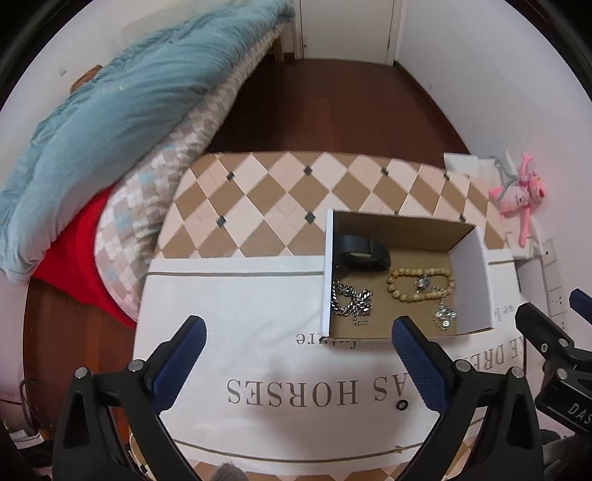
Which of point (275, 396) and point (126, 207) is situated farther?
point (126, 207)

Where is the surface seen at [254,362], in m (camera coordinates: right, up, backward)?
(-0.047, -0.121, -0.223)

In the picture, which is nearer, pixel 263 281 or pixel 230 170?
pixel 263 281

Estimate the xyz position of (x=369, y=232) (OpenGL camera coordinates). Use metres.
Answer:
(0.077, 0.020, -0.235)

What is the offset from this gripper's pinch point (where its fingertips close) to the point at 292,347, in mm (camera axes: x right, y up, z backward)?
(-4, -69, -98)

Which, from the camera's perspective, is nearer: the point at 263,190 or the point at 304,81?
the point at 263,190

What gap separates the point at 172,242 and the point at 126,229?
96mm

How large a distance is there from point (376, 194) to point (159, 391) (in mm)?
322

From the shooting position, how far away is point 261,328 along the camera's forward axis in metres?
0.239

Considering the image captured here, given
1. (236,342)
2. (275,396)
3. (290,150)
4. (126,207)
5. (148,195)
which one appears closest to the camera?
(275,396)

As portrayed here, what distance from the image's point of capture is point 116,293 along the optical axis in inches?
10.92

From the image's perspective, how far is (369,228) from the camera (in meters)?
0.228

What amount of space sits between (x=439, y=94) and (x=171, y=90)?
1524 millimetres

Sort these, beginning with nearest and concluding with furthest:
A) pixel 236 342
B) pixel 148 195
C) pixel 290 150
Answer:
pixel 236 342, pixel 148 195, pixel 290 150

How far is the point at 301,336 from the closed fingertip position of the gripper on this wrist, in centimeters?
11.8

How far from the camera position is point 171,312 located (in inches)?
9.78

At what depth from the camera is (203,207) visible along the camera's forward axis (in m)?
0.310

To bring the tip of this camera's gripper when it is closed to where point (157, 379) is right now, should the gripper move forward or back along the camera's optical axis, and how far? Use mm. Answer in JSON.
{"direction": "back", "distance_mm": 71}

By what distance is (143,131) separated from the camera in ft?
0.961

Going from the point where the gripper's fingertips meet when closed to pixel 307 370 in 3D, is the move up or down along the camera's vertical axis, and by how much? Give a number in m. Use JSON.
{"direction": "down", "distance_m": 0.091}

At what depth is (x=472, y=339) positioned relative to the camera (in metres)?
0.212

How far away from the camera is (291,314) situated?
244 mm

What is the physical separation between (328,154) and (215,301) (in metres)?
0.274

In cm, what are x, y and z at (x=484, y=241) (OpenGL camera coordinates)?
(29.3, 1.5, -26.6)

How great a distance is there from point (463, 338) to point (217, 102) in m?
0.696

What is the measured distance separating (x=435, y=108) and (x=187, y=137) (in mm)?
1510

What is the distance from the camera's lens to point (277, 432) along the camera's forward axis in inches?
7.40
